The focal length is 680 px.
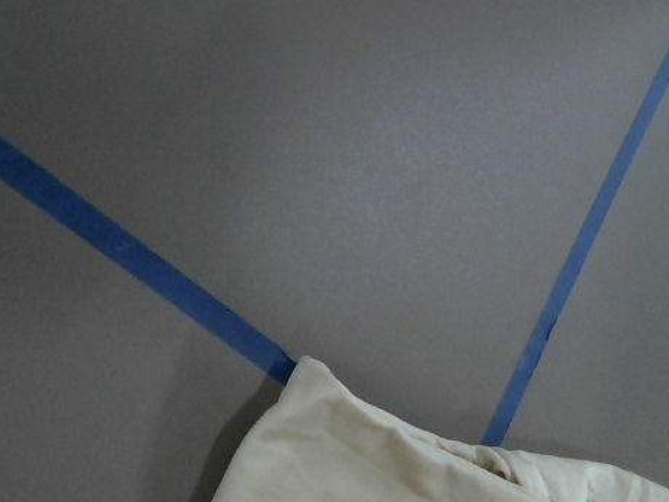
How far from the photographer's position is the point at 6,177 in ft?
0.662

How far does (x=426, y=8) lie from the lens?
0.278 m

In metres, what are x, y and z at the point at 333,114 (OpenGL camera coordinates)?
(-0.001, 0.051, -0.255)

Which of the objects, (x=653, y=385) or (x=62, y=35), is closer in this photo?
(x=62, y=35)

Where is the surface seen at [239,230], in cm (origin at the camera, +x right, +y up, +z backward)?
(-3.2, 0.7, -23.3)

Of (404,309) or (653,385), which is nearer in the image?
(404,309)

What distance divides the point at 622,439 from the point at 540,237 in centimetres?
10.4

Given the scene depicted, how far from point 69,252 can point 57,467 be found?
0.064m

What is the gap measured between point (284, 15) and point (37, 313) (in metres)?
0.133

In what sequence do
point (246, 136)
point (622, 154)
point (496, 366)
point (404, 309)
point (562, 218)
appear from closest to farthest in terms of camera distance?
point (246, 136) < point (404, 309) < point (496, 366) < point (562, 218) < point (622, 154)

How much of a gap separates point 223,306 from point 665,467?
0.776ft

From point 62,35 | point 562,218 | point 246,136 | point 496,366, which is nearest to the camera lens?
point 62,35

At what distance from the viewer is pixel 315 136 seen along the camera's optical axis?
25.1 cm

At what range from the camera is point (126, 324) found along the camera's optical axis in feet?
0.700

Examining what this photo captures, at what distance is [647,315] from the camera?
1.083 feet

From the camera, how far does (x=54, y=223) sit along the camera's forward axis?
207 millimetres

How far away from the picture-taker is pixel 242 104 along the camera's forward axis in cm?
23.8

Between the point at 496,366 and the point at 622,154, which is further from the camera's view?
the point at 622,154

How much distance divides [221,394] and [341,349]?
0.046m

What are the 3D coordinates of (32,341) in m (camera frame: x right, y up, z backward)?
(-0.088, -0.027, -0.202)

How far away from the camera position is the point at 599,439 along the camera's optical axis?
30.7 cm

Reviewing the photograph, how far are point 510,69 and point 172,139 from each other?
0.156 meters

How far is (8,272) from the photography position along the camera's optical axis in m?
0.201
